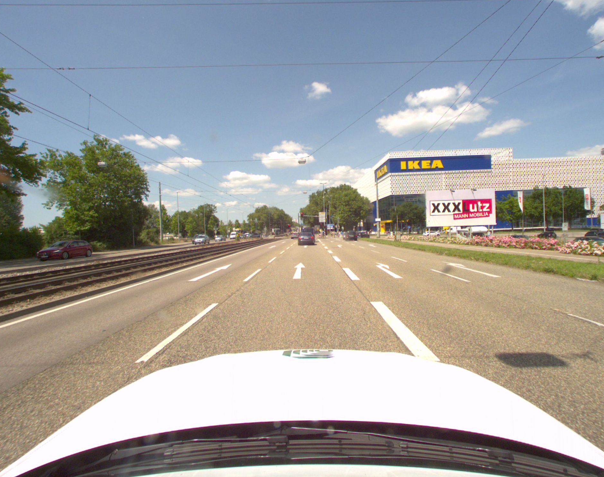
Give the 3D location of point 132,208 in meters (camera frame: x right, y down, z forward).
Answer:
(-23.58, -4.06, 43.17)

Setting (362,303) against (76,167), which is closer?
(362,303)

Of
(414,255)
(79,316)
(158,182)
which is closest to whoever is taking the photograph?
(79,316)

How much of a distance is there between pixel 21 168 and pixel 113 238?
19.2 metres

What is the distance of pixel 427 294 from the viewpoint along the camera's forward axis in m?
7.27

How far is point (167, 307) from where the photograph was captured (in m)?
6.43

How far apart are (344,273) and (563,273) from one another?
6.94 metres

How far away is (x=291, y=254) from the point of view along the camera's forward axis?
20169mm

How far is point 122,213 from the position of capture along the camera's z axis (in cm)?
4418

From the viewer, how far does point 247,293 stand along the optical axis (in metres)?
7.74

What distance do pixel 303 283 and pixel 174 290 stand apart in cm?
354

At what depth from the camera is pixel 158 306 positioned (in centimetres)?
665

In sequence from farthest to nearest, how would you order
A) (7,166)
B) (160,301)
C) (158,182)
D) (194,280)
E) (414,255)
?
(158,182), (7,166), (414,255), (194,280), (160,301)

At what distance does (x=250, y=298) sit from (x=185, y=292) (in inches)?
82.7

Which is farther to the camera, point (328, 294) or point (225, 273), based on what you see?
point (225, 273)

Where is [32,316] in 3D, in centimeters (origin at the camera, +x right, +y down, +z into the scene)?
(-517, 148, 601)

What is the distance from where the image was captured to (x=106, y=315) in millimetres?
5978

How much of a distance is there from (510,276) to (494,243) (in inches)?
588

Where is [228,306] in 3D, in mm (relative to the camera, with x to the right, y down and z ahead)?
(-1501, 1377, 6408)

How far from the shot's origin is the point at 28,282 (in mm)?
10397

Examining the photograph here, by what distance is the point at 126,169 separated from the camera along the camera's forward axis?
45.2 m

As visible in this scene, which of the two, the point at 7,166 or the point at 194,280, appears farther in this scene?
the point at 7,166

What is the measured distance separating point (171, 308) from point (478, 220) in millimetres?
37923
